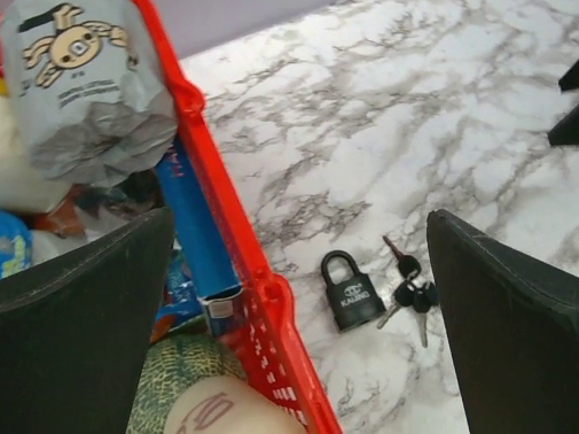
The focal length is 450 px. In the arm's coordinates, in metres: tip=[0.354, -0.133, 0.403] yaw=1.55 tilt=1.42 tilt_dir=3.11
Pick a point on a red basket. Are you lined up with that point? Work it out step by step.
Red basket: at (241, 249)
Going straight down, the gripper lands at: (299, 317)
Error right in the picture ≈ -0.039 m
Error up in the picture ≈ 0.044 m
Picture right, in the arm's axes = (cos(yaw), sin(yaw)) = (cos(1.55), sin(1.55)) = (0.021, 1.000)
Picture up, in the arm's axes = (-sin(yaw), cos(yaw)) = (-1.000, 0.021)
Move = error right × picture right + error up × picture up = -0.039 × (0.021, 1.000) + 0.044 × (-1.000, 0.021) = (-0.045, -0.038) m
Goal = tip + move = (0.354, -0.133) + (-0.045, -0.038) = (0.309, -0.171) m
Length of the move = √((-0.045)² + (-0.038)²) = 0.059 m
Lined up (within 0.02 m)? 0.059 ≥ 0.02, so no
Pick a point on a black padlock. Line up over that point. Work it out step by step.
Black padlock: at (350, 291)
Going straight down, the gripper lands at: (299, 317)
Error right in the picture ≈ 0.055 m
Error up in the picture ≈ 0.075 m
Picture right, in the arm's axes = (cos(yaw), sin(yaw)) = (cos(1.55), sin(1.55)) = (0.021, 1.000)
Picture up, in the arm's axes = (-sin(yaw), cos(yaw)) = (-1.000, 0.021)
Move = error right × picture right + error up × picture up = 0.055 × (0.021, 1.000) + 0.075 × (-1.000, 0.021) = (-0.074, 0.057) m
Goal = tip + move = (0.354, -0.133) + (-0.074, 0.057) = (0.280, -0.076) m
Length of the move = √((-0.074)² + 0.057²) = 0.093 m
Lined up before the move (within 0.02 m)? 0.093 ≥ 0.02, so no
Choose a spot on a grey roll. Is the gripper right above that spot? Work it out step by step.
Grey roll: at (86, 78)
Going straight down, the gripper lands at: (299, 317)
Error right in the picture ≈ -0.146 m
Error up in the picture ≈ 0.145 m
Picture right, in the arm's axes = (cos(yaw), sin(yaw)) = (cos(1.55), sin(1.55)) = (0.021, 1.000)
Picture up, in the arm's axes = (-sin(yaw), cos(yaw)) = (-1.000, 0.021)
Move = error right × picture right + error up × picture up = -0.146 × (0.021, 1.000) + 0.145 × (-1.000, 0.021) = (-0.148, -0.143) m
Goal = tip + move = (0.354, -0.133) + (-0.148, -0.143) = (0.206, -0.276) m
Length of the move = √((-0.148)² + (-0.143)²) = 0.206 m
Lined up (within 0.02 m)? 0.206 ≥ 0.02, so no
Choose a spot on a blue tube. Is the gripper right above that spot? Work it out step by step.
Blue tube: at (195, 226)
Going straight down, the gripper lands at: (299, 317)
Error right in the picture ≈ -0.083 m
Error up in the picture ≈ 0.080 m
Picture right, in the arm's axes = (cos(yaw), sin(yaw)) = (cos(1.55), sin(1.55)) = (0.021, 1.000)
Picture up, in the arm's axes = (-sin(yaw), cos(yaw)) = (-1.000, 0.021)
Move = error right × picture right + error up × picture up = -0.083 × (0.021, 1.000) + 0.080 × (-1.000, 0.021) = (-0.082, -0.081) m
Goal = tip + move = (0.354, -0.133) + (-0.082, -0.081) = (0.272, -0.214) m
Length of the move = √((-0.082)² + (-0.081)²) = 0.115 m
Lined up (within 0.02 m)? 0.115 ≥ 0.02, so no
